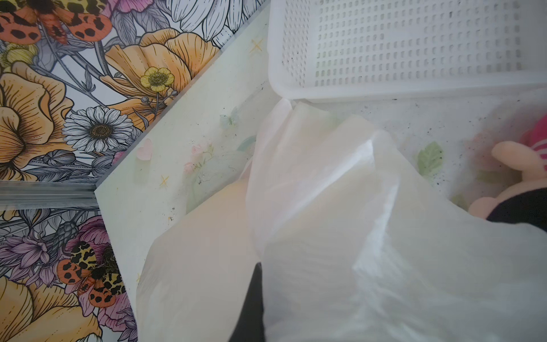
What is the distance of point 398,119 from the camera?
28.5 centimetres

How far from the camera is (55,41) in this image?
0.281 m

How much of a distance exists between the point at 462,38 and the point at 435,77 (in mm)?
59

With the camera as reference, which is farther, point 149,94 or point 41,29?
point 149,94

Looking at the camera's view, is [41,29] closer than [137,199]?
Yes

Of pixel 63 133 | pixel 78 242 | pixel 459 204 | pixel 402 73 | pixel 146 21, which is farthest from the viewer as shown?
pixel 78 242

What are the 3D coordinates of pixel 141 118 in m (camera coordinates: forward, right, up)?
(0.465, -0.302, 0.103)

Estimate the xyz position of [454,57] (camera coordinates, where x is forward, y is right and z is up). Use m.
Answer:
(0.267, 0.263, 0.138)

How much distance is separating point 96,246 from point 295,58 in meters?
0.605

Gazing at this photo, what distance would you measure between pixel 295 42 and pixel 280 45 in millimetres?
53

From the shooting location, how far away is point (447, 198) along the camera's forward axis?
0.837 feet

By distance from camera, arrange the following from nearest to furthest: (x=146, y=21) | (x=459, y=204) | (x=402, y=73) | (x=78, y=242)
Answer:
(x=459, y=204) < (x=402, y=73) < (x=146, y=21) < (x=78, y=242)

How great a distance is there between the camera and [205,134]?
0.402m

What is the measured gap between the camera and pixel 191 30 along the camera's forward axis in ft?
1.234

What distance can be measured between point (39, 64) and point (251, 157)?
0.349m

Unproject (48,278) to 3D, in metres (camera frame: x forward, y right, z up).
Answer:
(0.375, -0.426, -0.208)

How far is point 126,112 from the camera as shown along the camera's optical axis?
0.428 metres

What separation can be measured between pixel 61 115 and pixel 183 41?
263 millimetres

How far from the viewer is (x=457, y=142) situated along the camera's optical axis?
258 millimetres

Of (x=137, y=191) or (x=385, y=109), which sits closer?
(x=385, y=109)

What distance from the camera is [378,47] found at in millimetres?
303

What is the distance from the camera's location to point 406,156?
10.88 inches

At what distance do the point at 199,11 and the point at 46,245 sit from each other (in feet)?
1.783
